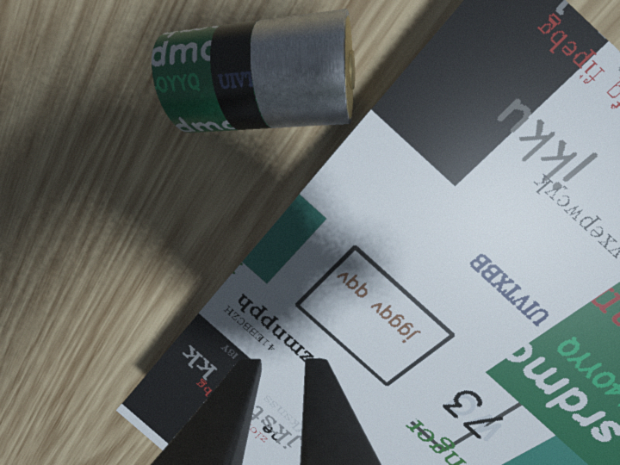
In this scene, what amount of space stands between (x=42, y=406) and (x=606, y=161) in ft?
1.03

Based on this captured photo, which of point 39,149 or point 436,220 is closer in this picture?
point 436,220

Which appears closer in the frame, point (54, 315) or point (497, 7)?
point (497, 7)

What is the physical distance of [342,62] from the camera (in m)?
0.09

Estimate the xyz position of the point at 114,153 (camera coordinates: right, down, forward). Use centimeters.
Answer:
(-9.1, -3.7, 14.7)

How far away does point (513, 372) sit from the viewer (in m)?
0.11

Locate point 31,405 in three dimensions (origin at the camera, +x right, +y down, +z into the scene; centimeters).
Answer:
(-18.4, 11.4, 21.0)

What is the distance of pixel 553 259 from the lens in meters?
0.10

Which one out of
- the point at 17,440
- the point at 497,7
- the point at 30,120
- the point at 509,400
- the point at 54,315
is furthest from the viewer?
the point at 17,440

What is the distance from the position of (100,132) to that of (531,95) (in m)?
0.17

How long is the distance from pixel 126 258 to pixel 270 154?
0.312 ft

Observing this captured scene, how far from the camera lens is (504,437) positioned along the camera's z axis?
0.12 m

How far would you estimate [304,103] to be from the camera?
97 mm

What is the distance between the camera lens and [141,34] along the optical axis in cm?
13.0

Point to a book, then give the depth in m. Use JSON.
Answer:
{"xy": [441, 263], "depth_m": 0.104}

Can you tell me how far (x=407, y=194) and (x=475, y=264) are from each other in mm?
32

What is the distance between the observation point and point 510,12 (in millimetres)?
83

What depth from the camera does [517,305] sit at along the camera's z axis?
10.2 centimetres

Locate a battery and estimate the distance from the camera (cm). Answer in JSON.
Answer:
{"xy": [257, 73], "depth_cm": 9.3}
